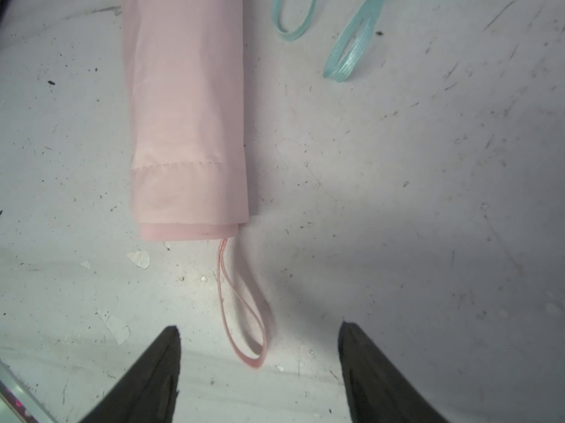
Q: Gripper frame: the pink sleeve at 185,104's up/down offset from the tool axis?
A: 0.070 meters up
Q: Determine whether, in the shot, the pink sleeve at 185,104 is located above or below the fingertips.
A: above
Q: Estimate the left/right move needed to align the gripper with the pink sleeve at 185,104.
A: 0.039 meters left
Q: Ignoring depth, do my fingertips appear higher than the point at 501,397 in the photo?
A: yes
